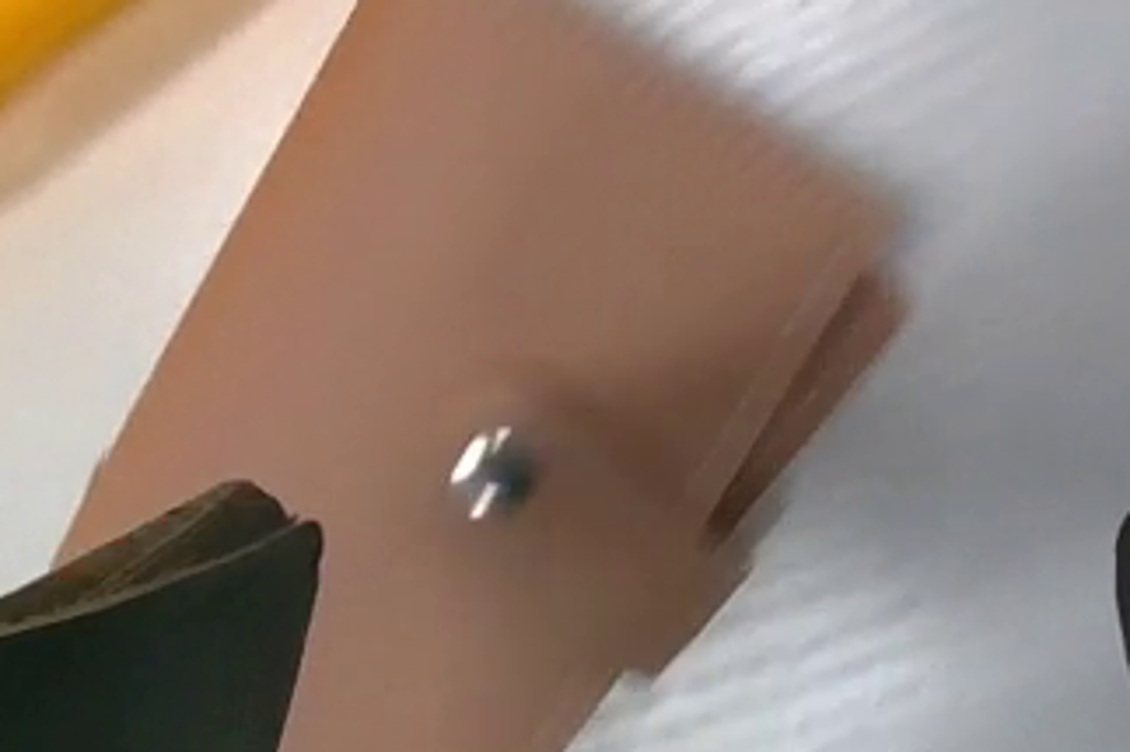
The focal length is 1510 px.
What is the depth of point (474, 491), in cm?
20.2
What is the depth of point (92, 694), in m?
0.100
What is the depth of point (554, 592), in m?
0.203
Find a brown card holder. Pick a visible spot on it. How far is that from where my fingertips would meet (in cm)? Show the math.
Where the fingertips would meet: pixel (711, 536), depth ~ 14.9 cm
Brown card holder: pixel (491, 358), depth ~ 19.8 cm
Forward = object depth - fingertip depth = 19.8 - 14.9 = 4.9 cm
Right of the fingertips ~ -3.0 cm
Down from the fingertips ~ -1.7 cm
Total distance = sqrt(forward**2 + right**2 + down**2) = sqrt(4.9**2 + (-3.0)**2 + (-1.7)**2) = 6.0 cm
